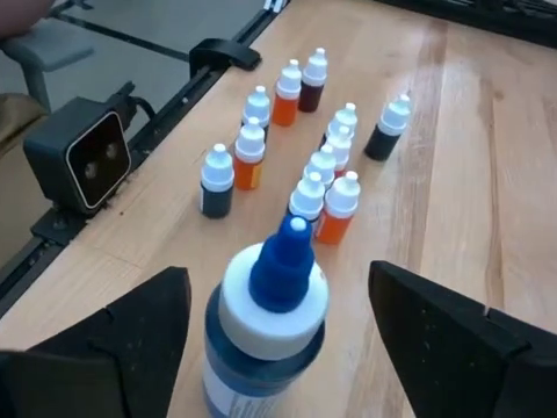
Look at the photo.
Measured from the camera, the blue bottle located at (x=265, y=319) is 3.4 in away.
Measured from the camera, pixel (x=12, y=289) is 6.9 in away.
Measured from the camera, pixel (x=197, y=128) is 10.8 in away.
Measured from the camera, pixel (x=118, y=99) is 8.7 in away.
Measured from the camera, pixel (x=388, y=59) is 15.3 in away.
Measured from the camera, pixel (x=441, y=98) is 13.9 in away.
